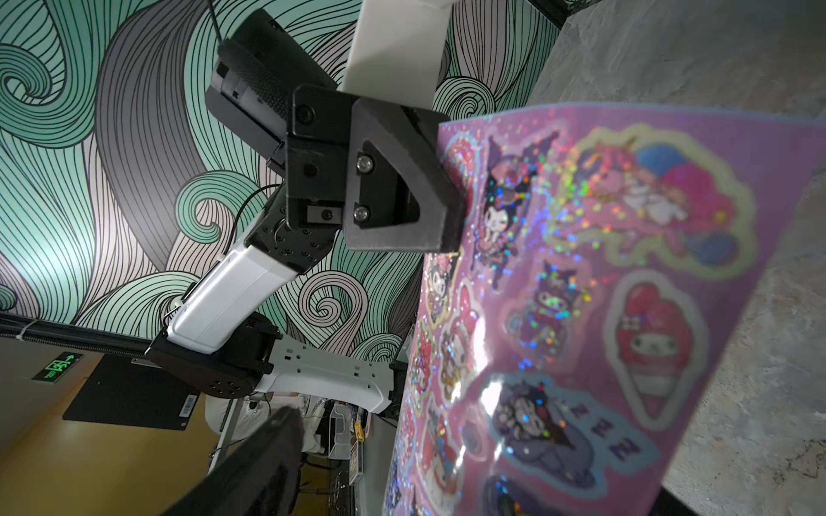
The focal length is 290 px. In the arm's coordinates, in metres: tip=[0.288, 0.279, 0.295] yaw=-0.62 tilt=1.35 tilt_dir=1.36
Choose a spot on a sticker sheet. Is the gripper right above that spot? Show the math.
Sticker sheet: pixel (629, 212)
Spot straight below the gripper: (777, 461)
Gap right in the picture ≈ 0.079 m, after correcting for the viewing angle (in raw pixels, the point is left of the landing spot)
Gap up in the picture ≈ 0.020 m
Picture right, in the arm's axes = (cos(yaw), sin(yaw)) = (cos(-0.62), sin(-0.62)) = (0.814, -0.581)
Picture up, in the arm's axes = (-sin(yaw), cos(yaw)) = (0.581, 0.814)
Move = gap right * picture right + gap up * picture up = 0.079 * (0.814, -0.581) + 0.020 * (0.581, 0.814) = (0.076, -0.030) m
Target = tip + move = (0.288, 0.279) + (0.076, -0.030) = (0.364, 0.249) m
Distance to move = sqrt(0.076^2 + (-0.030)^2) = 0.082 m
Lined up (within 0.02 m)? 0.082 >= 0.02, so no
